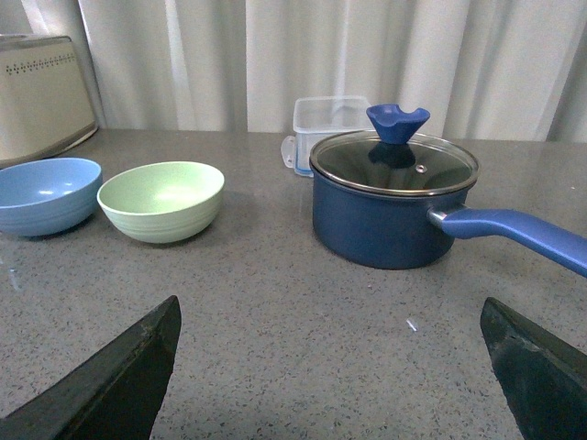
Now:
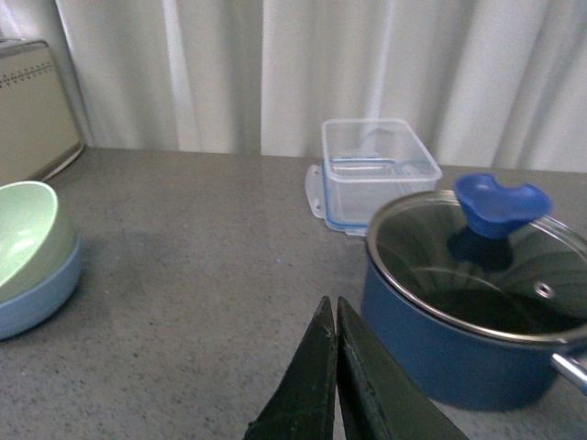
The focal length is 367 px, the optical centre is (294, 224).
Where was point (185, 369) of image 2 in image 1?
[180, 251]
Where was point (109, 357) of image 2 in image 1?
[124, 246]
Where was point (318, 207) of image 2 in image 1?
[290, 161]
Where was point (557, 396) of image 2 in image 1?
[449, 262]
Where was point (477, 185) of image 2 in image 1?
[385, 110]
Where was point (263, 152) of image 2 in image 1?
[249, 130]
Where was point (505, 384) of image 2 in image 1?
[401, 237]
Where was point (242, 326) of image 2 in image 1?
[223, 229]
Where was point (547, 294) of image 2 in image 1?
[422, 170]
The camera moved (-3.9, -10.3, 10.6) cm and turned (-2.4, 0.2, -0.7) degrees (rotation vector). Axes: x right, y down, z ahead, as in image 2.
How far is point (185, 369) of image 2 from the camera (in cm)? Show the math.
Same point in image 1: (180, 251)
Lens distortion: small
Without the rotation = (180, 251) rotated by (2.4, -0.2, 0.7) degrees = (179, 234)
Parallax in y = 234 − 369 = -135 px
Pixels from centre = 234 − 224 = 10 px
Depth = (focal length × move down − pixels from centre × move ahead) / parallax = (367 × (-10.3) − 10 × 10.6) / (-135) = (-3780.1 − 106) / (-135) = -3886.1 / (-135) = 28.8 cm
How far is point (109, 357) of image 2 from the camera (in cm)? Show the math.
Same point in image 1: (124, 246)
Lens distortion: small
Without the rotation = (124, 246) rotated by (2.4, -0.2, 0.7) degrees = (123, 229)
Parallax in y = 229 − 357 = -128 px
Pixels from centre = 229 − 224 = 5 px
Depth = (focal length × move down − pixels from centre × move ahead) / parallax = (367 × (-10.3) − 5 × 10.6) / (-128) = (-3780.1 − 53) / (-128) = -3833.1 / (-128) = 29.9 cm
